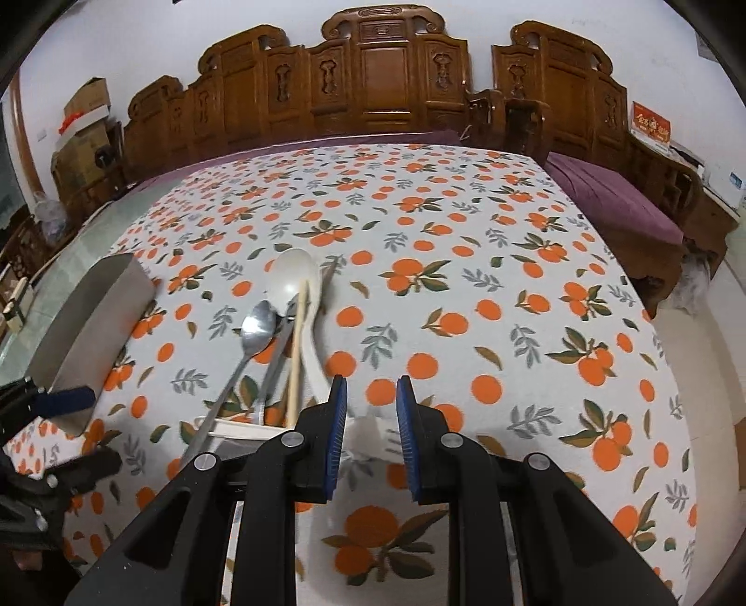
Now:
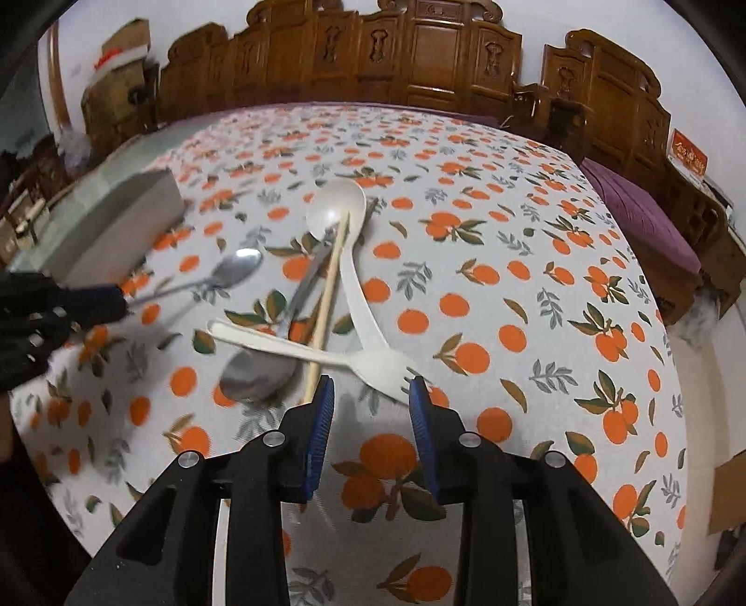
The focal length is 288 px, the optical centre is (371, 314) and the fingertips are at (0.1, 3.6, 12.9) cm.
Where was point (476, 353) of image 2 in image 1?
[449, 414]
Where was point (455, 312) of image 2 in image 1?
[424, 373]
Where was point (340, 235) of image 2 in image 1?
[301, 308]
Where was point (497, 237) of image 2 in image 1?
[463, 276]
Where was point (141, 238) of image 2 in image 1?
[118, 328]
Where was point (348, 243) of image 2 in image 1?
[309, 316]
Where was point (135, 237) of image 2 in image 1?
[113, 328]
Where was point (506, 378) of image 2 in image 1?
[483, 433]
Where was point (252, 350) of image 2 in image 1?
[233, 439]
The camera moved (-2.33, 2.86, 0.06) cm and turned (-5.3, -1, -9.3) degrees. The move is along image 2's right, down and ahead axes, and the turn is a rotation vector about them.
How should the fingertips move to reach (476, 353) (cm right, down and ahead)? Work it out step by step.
Same point in image 1: (449, 414)
Lens distortion: too large to triangulate
Depth ≈ 16.6 cm
Right of the camera ≈ 6.4 cm
Down from the camera ≈ 2.4 cm
From the fingertips = (right, down, depth) - fingertips = (6.4, 2.4, 16.6) - (0.1, 3.6, 12.9) = (6.3, -1.2, 3.7) cm
Would closing now pinch that exact spot? no
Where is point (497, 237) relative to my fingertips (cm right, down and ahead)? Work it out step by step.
Same point in image 1: (463, 276)
Lens distortion: too large to triangulate
Depth ≈ 23.7 cm
Right of the camera ≈ 11.5 cm
Down from the camera ≈ -7.1 cm
From the fingertips = (right, down, depth) - fingertips = (11.5, -7.1, 23.7) - (0.1, 3.6, 12.9) = (11.4, -10.7, 10.8) cm
Would closing now pinch that exact spot? no
